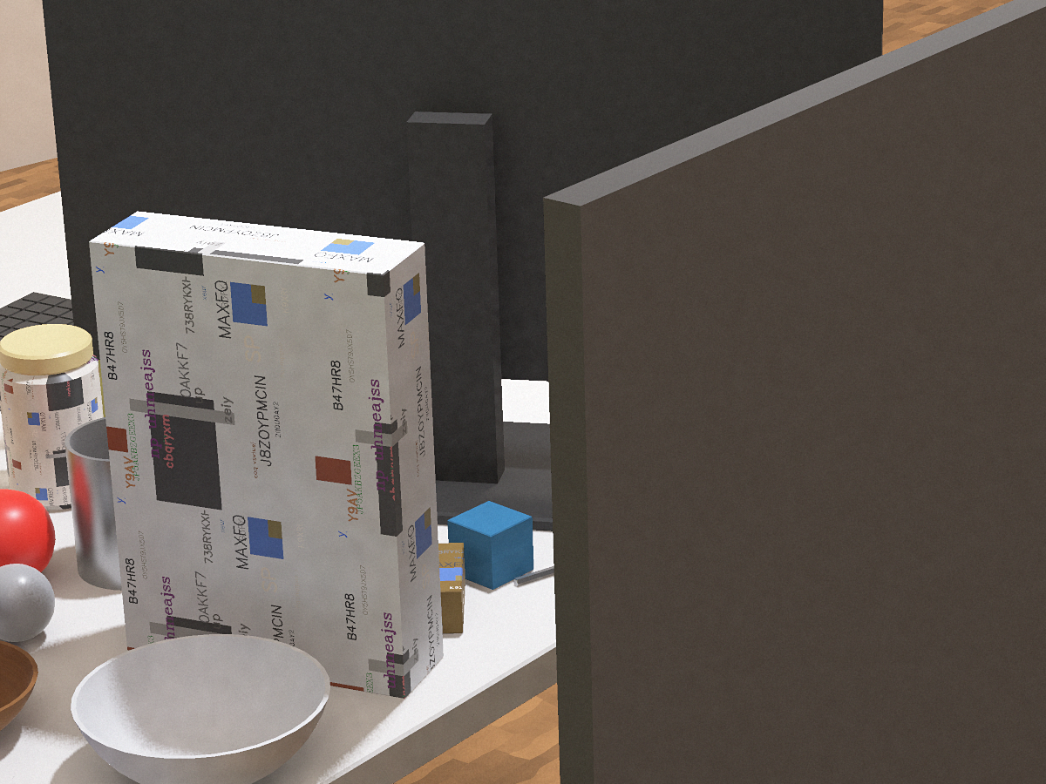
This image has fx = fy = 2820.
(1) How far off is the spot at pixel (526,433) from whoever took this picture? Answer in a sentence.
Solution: The spot at pixel (526,433) sits about 6.9 feet away.
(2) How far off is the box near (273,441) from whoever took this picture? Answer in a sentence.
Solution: The box near (273,441) sits about 5.7 feet away.
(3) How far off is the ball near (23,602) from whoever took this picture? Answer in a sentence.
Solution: The ball near (23,602) sits about 6.0 feet away.
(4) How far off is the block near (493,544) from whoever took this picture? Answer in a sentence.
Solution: The block near (493,544) sits about 6.2 feet away.
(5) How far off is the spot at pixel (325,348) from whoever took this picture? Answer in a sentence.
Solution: The spot at pixel (325,348) sits about 5.5 feet away.
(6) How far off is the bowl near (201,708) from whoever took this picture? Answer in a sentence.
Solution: The bowl near (201,708) sits about 5.7 feet away.
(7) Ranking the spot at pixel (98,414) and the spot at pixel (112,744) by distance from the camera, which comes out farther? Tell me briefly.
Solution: The spot at pixel (98,414), by depth.
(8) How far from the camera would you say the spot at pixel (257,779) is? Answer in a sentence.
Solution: I'd say 5.4 feet.
